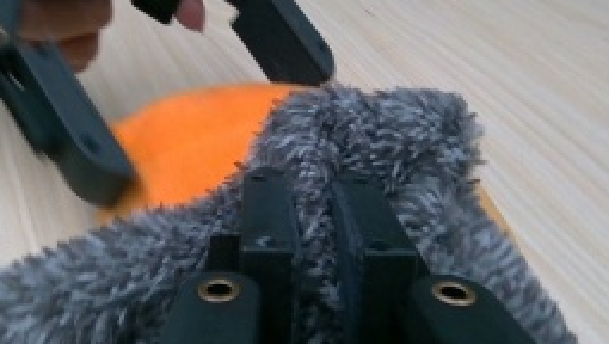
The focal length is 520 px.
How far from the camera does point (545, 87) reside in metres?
0.346

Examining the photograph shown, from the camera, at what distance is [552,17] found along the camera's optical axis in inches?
16.38

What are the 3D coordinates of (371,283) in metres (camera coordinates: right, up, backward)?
(0.009, -0.015, -0.072)

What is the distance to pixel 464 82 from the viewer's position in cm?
34.1

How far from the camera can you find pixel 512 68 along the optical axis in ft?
1.179

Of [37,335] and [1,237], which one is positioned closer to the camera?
[37,335]

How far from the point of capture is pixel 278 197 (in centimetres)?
8.5

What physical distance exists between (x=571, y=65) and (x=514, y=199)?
149 mm

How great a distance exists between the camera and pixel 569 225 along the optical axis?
0.263 meters

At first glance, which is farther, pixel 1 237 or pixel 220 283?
pixel 1 237

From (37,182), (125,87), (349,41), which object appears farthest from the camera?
(349,41)

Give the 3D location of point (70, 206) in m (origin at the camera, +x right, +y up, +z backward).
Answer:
(-0.110, -0.016, -0.234)

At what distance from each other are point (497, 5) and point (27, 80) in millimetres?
389

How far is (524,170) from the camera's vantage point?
0.288m

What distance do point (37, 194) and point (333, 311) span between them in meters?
0.204

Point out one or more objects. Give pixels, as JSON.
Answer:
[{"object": "grey fuzzy cloth", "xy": [368, 154]}]

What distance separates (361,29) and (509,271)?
297mm

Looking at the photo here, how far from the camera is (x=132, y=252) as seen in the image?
8.3 centimetres
